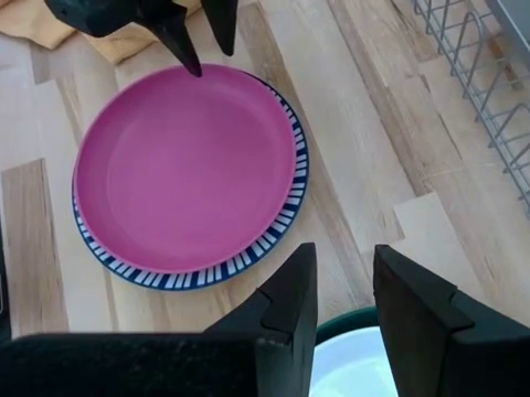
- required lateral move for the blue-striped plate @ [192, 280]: Left.
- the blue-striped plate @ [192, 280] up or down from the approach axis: Down.
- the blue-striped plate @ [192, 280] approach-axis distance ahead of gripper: 15.3 cm.
